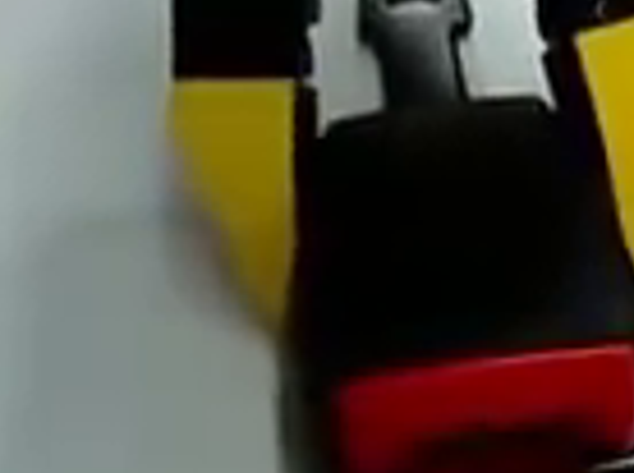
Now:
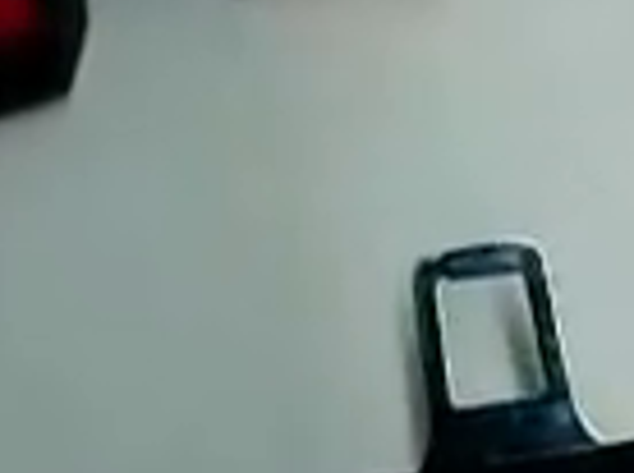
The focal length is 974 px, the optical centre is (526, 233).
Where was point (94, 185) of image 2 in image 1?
out of view
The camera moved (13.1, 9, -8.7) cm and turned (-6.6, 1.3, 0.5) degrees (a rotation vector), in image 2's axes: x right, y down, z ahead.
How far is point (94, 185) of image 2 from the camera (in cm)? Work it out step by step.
Match in image 1: out of view, so can't triangulate
Estimated depth ≈ 19.0 cm
